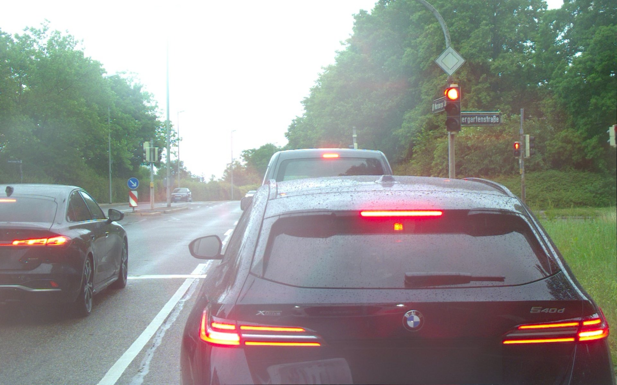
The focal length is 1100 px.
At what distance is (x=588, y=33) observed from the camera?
5063 cm

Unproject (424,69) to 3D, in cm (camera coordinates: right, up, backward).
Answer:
(680, 687, -6369)

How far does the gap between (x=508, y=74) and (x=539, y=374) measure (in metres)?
54.7

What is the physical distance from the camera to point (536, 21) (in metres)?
59.2

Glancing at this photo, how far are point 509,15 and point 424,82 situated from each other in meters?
7.37

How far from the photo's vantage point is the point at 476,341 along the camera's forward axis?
415 centimetres

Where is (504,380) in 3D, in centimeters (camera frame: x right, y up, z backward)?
(74, -72, -414)

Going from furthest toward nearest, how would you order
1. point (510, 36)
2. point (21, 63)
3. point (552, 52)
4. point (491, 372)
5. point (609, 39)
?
point (21, 63) → point (510, 36) → point (552, 52) → point (609, 39) → point (491, 372)

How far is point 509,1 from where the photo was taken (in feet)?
198

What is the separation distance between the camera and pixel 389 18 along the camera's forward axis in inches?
2618

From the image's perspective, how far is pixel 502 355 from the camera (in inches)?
165

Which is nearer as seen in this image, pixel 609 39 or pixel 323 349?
pixel 323 349

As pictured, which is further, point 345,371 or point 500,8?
point 500,8

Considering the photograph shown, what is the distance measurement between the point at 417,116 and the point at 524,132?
10.8 meters

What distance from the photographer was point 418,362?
414cm

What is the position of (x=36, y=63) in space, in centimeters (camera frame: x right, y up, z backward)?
(-1766, 814, -7201)

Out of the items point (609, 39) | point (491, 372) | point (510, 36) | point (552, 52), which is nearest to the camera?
point (491, 372)

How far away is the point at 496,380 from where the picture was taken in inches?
162

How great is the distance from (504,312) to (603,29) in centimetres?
4793

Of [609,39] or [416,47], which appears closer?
[609,39]

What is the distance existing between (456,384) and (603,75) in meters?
45.5

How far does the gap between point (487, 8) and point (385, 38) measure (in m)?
8.89

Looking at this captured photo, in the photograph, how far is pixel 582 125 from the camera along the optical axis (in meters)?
51.5
